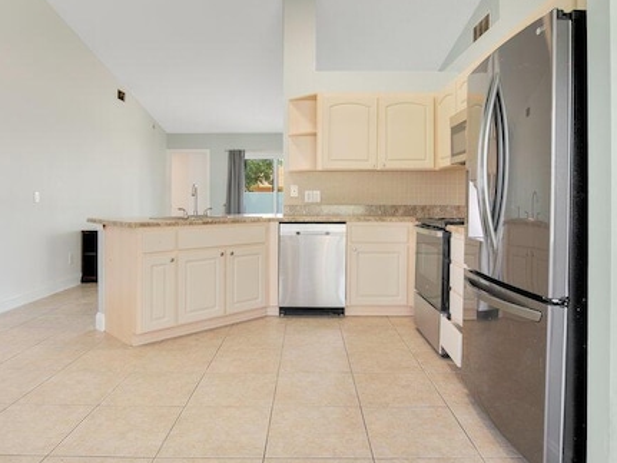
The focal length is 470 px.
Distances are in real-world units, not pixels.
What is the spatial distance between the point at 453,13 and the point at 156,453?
5002 millimetres

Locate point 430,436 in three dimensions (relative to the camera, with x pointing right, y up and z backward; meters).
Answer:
(0.51, -0.85, -2.00)

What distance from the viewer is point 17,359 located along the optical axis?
9.67ft

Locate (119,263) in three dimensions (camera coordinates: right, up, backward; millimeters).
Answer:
(-1325, -216, -3275)

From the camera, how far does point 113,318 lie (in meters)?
3.42

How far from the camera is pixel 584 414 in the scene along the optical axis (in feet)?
5.23

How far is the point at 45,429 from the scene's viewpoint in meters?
2.04

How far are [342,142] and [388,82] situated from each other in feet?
2.72

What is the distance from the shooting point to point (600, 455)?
1.46 metres

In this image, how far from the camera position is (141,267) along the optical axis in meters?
3.08

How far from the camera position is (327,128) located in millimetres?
4201

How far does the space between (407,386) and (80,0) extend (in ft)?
15.9

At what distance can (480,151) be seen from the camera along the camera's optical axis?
6.59 feet

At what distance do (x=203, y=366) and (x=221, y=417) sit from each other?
2.31 ft

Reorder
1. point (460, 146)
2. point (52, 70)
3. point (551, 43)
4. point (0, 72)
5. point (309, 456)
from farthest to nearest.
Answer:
1. point (52, 70)
2. point (0, 72)
3. point (460, 146)
4. point (309, 456)
5. point (551, 43)

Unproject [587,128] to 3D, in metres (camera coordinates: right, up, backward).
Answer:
(0.91, 0.34, -1.51)

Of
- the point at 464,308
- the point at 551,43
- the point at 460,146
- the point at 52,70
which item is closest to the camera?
the point at 551,43

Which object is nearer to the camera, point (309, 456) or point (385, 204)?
point (309, 456)

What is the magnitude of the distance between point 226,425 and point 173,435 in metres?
0.22

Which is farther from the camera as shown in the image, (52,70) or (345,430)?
(52,70)

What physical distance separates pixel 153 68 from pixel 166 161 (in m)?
3.08

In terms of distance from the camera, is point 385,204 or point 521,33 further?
point 385,204

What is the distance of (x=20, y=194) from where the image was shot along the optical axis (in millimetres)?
4443
